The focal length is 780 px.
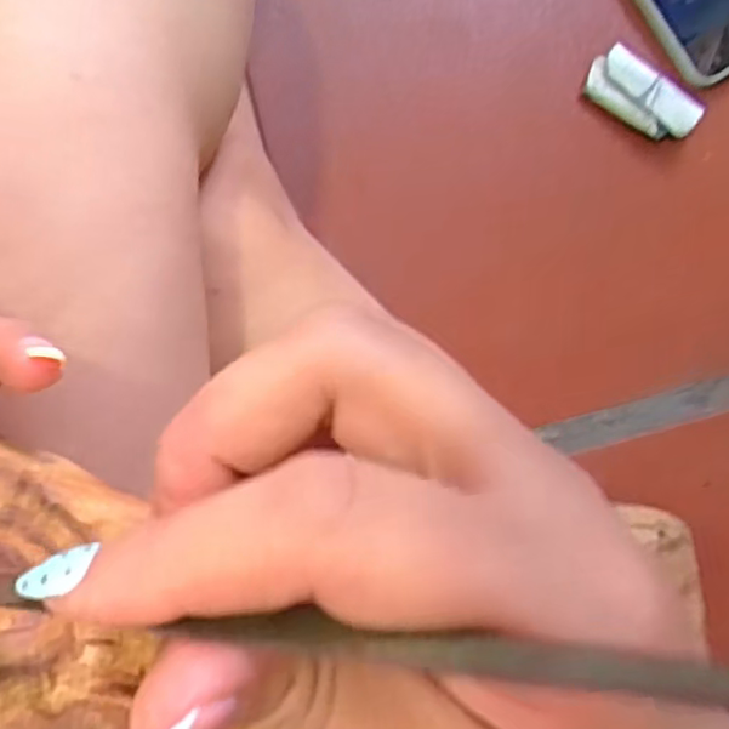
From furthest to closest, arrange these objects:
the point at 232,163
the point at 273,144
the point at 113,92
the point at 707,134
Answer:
the point at 707,134
the point at 273,144
the point at 232,163
the point at 113,92

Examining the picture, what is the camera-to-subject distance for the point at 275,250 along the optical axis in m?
0.308

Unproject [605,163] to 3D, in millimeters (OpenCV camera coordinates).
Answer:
(141, -118, 464)

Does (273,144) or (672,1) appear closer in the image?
(273,144)

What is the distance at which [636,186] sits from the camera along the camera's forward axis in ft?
1.524

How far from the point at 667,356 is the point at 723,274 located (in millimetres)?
59

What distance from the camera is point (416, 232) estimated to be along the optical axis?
0.450m

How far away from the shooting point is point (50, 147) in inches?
7.90

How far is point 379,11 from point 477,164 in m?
0.104

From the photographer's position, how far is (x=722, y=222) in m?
0.472

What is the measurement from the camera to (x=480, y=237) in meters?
0.451

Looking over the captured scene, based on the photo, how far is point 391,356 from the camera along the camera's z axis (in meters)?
0.116

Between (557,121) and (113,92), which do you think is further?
(557,121)

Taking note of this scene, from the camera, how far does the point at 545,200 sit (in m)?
0.460

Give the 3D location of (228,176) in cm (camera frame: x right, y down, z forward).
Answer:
(-5.4, -7.5, 31.0)

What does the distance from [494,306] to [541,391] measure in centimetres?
5.6

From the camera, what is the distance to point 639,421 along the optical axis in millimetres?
454

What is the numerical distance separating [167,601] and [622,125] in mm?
447

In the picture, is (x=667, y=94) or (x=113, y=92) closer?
(x=113, y=92)

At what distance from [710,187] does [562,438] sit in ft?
0.575

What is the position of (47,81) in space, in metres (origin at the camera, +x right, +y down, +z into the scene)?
(-0.085, -0.076, 0.208)

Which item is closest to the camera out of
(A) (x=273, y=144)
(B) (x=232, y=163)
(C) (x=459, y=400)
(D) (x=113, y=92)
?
(C) (x=459, y=400)

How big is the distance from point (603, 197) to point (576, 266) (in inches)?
1.70
